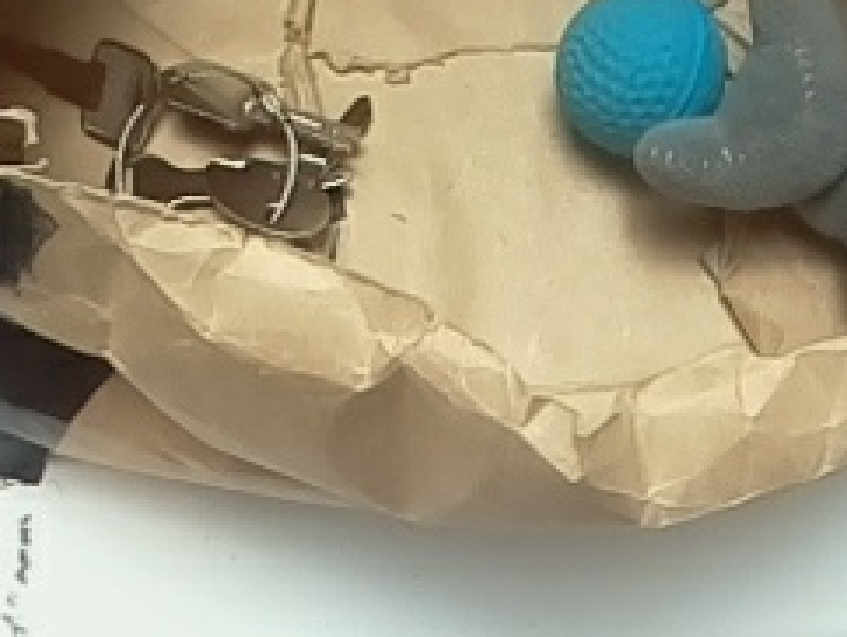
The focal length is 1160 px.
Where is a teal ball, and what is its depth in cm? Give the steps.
Pixel: (642, 61)
Edges: (560, 105), (716, 17)
Apparent span = √((716 - 560)² + (105 - 17)²) = 179 px
Real span ≈ 4.2 cm
Depth = focal length · real span / apparent span = 1160 · 4.2 / 179 = 27.2 cm
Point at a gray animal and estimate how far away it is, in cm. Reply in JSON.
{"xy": [785, 113], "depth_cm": 25.7}
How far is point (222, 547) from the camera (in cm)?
29.9
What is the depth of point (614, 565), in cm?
29.2
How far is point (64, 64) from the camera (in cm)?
30.2
